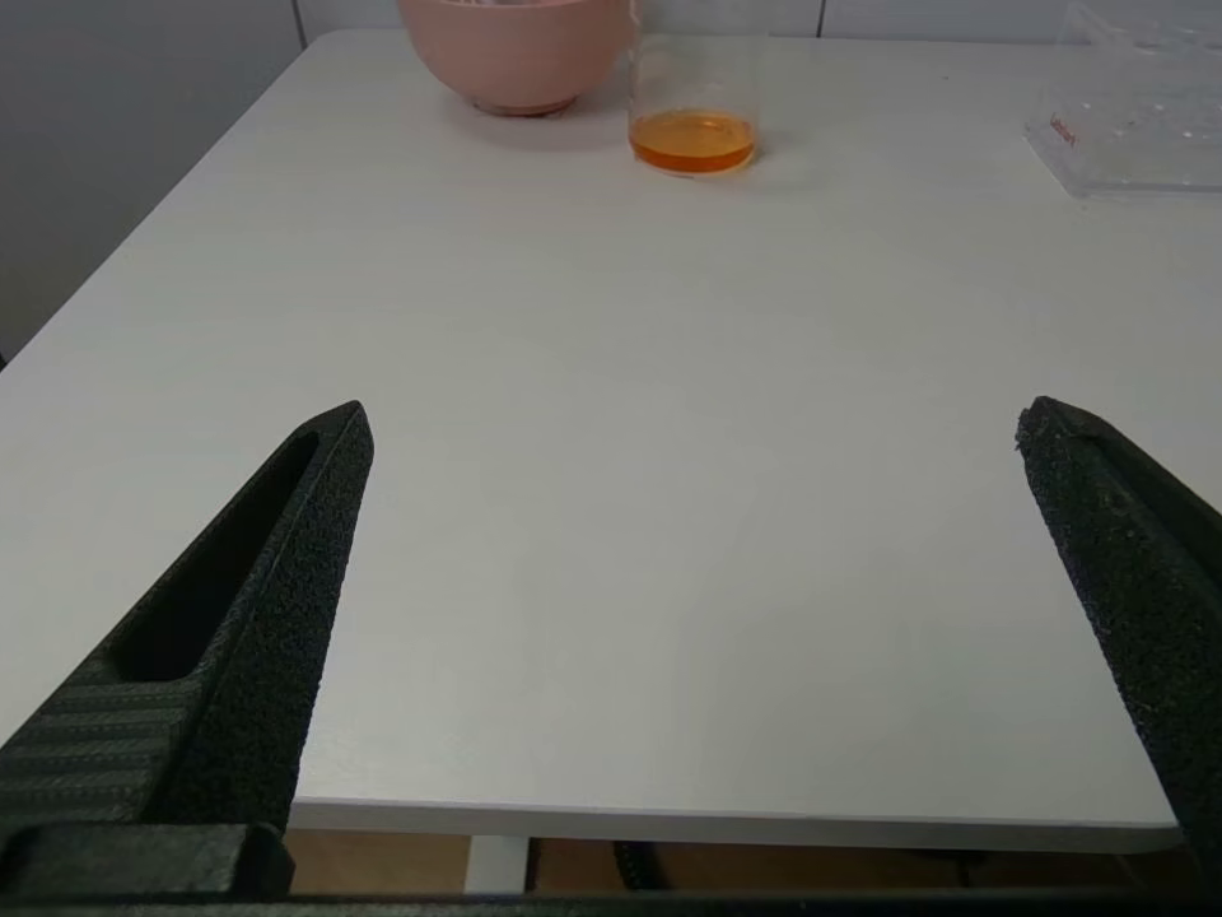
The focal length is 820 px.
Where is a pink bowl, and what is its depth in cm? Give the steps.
Location: (521, 55)
Edge pixels: (420, 57), (615, 57)
Apparent span = 615 − 420 = 195 px
True span ≈ 11.5 cm
Distance = focal length × true span / apparent span = 820 × 11.5 / 195 = 48.4 cm
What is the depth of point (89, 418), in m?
0.314
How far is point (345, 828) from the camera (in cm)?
21.7
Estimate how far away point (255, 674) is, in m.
0.082
